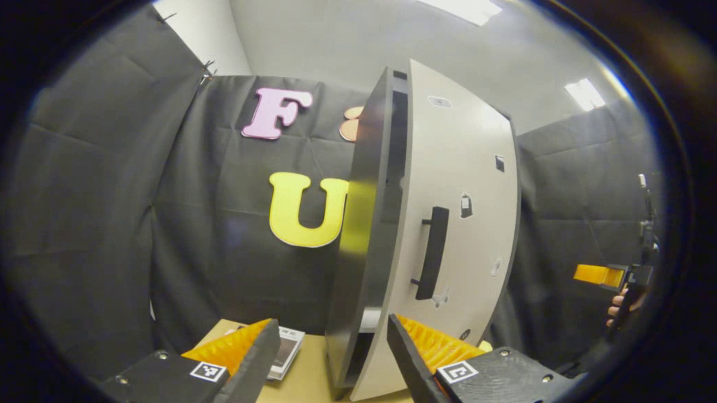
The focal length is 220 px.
Input: The spot at x=317, y=292 — depth in mm? Roughly is fine.
Output: ~809 mm.
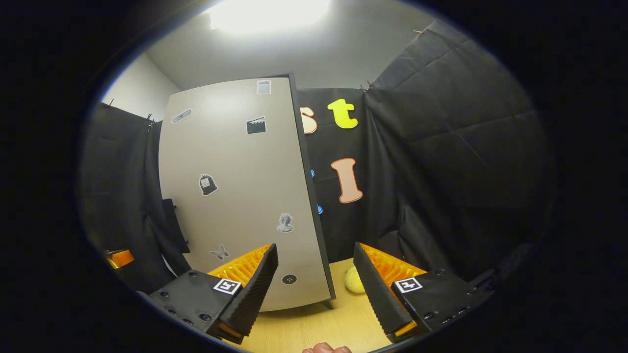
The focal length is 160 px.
Input: The spot at x=353, y=102 — depth in mm? Roughly is fine.
Output: ~1009 mm.
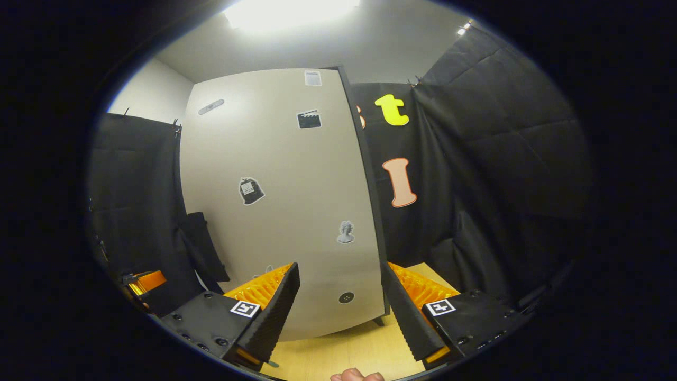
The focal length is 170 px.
Input: The spot at x=362, y=76 — depth in mm? Roughly is fine.
Output: ~906 mm.
